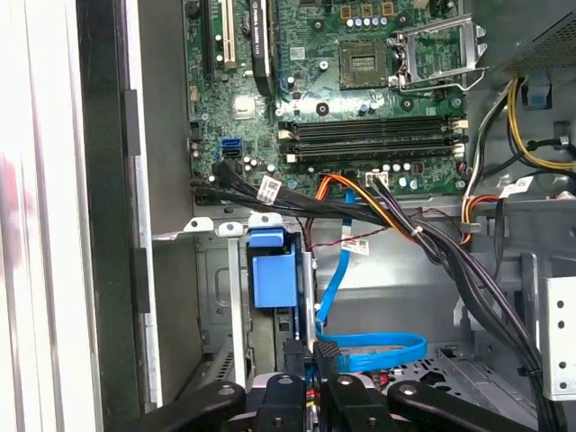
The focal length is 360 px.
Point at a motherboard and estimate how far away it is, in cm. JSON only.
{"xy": [301, 96], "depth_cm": 32.0}
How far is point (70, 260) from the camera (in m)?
0.351
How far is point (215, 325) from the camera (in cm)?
33.8
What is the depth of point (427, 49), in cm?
31.5
